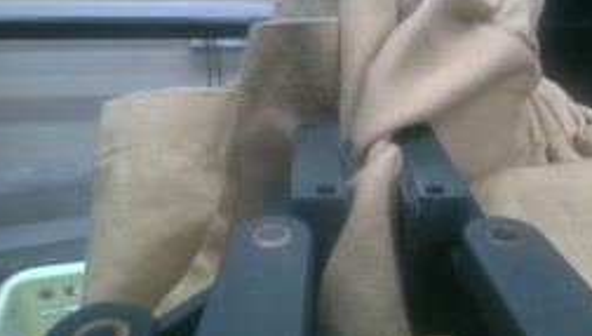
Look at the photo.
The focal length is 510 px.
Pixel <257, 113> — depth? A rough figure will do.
13 centimeters

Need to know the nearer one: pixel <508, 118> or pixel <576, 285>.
pixel <576, 285>

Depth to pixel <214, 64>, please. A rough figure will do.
146 centimeters

